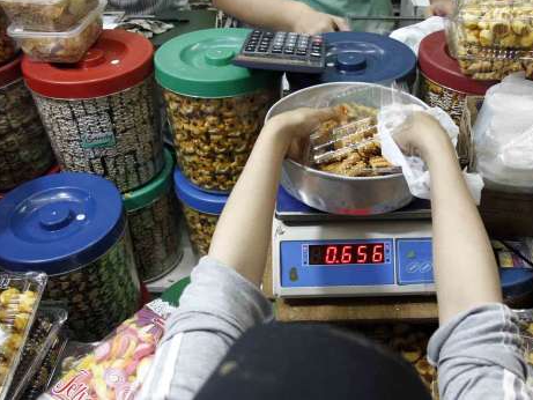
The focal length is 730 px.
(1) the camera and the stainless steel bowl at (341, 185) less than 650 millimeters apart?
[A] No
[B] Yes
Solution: A
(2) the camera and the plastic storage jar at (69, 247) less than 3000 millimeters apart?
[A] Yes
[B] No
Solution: A
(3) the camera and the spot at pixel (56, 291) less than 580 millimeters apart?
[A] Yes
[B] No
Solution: B
